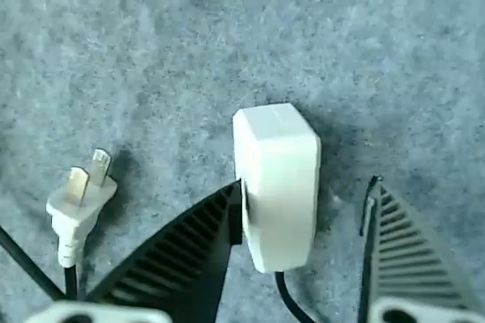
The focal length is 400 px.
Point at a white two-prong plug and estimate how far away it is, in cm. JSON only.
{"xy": [75, 205], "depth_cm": 13.6}
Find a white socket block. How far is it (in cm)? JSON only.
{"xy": [276, 143], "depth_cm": 11.2}
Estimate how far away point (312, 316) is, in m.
0.17
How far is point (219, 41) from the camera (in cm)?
12.9
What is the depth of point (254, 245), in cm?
13.0
